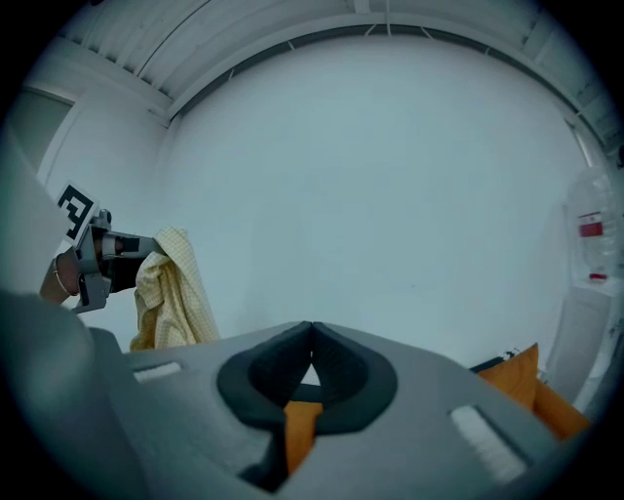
i need the depth for the spot at pixel (361, 321)
Approximately 0.421 m.

which one is more distant the spot at pixel (274, 161) or the spot at pixel (349, 249)
The spot at pixel (274, 161).

Is the spot at pixel (400, 336) less than 0.2 m out from the lens? Answer yes or no.
No.

I'd like the distance from the camera to the spot at pixel (423, 205).
Approximately 0.376 m.

depth of the spot at pixel (277, 274)
Approximately 0.505 m.

Say whether the spot at pixel (408, 166) is located less than 0.8 m from the camera that shot this. Answer yes or no.
Yes.

